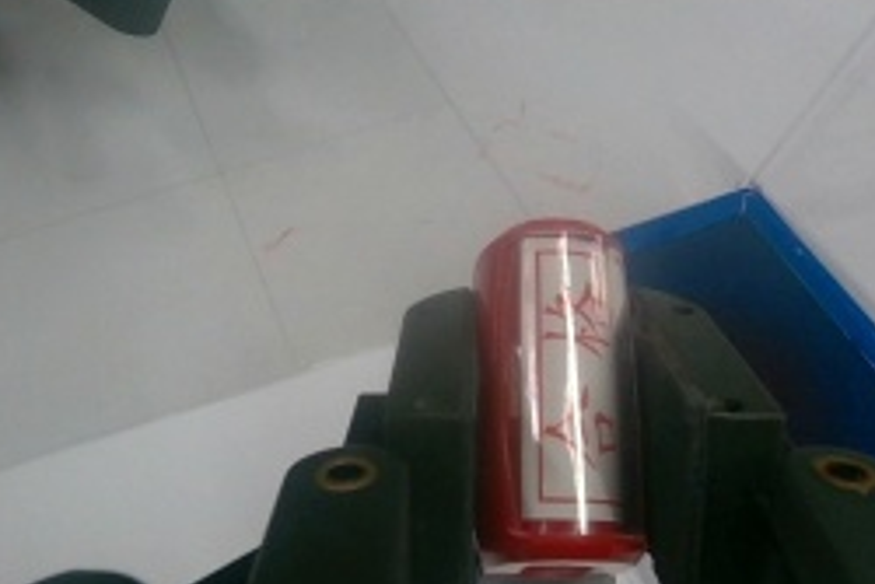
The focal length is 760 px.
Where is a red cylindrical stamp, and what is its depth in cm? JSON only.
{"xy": [558, 459], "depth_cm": 8.3}
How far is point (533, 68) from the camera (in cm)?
31.1
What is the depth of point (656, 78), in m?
0.310
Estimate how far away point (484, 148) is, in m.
0.284
